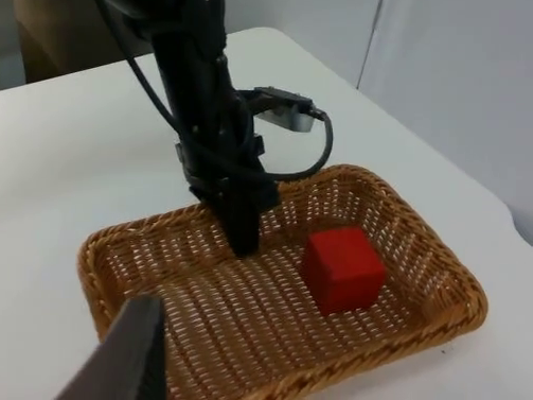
Q: How wide must the gripper open to fit around the cube at [343, 270]?
A: Looks like 75 mm.
Q: Along the viewing direction, how far away is the basket at [91, 263]?
A: Depth: 561 mm.
